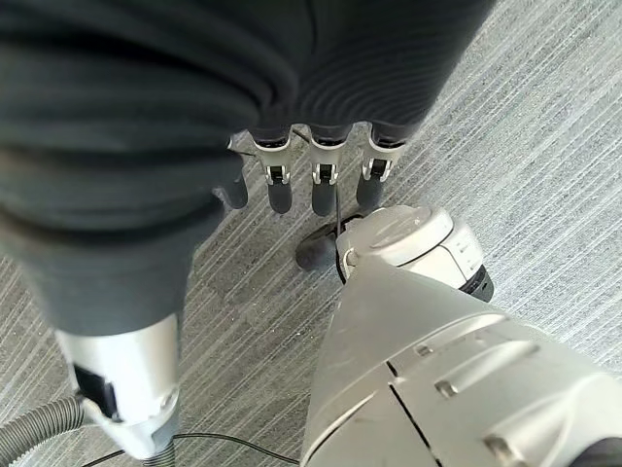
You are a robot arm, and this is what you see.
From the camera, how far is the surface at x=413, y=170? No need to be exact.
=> 56 cm
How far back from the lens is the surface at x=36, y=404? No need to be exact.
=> 78 cm
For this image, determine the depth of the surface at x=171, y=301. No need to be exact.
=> 7 cm
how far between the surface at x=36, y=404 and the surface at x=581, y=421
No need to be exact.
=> 107 cm
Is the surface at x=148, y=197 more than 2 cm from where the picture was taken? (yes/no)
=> Yes
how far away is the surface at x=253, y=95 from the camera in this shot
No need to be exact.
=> 7 cm
